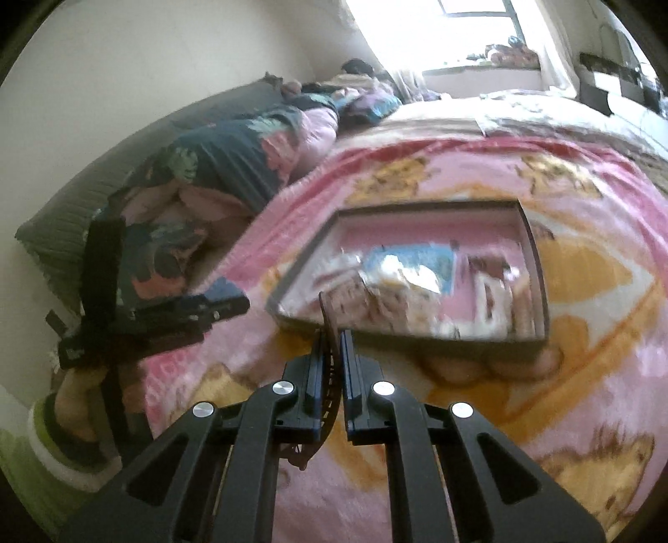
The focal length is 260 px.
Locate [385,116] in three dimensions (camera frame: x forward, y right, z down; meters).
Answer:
(1.191, 0.299, -0.867)

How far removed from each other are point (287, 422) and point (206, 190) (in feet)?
2.062

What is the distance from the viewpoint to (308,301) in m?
0.339

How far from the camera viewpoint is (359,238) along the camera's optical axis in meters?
0.405

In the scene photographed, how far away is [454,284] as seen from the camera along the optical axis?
0.266m

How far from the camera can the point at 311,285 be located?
36.2cm

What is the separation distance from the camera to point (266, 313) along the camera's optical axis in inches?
14.09

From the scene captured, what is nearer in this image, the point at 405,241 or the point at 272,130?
the point at 405,241

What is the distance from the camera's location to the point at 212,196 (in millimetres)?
587

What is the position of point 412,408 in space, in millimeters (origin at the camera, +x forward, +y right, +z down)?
(63, 23, 38)

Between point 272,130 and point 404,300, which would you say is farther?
point 272,130

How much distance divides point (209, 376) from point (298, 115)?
28.79 inches

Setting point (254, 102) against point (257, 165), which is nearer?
point (257, 165)

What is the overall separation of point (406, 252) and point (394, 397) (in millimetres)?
288

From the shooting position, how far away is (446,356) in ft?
0.690

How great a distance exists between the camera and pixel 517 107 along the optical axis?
73.8 centimetres

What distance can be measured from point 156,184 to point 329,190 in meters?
0.460

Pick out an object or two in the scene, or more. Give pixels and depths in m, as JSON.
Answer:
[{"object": "tray", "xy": [539, 268], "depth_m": 0.196}]
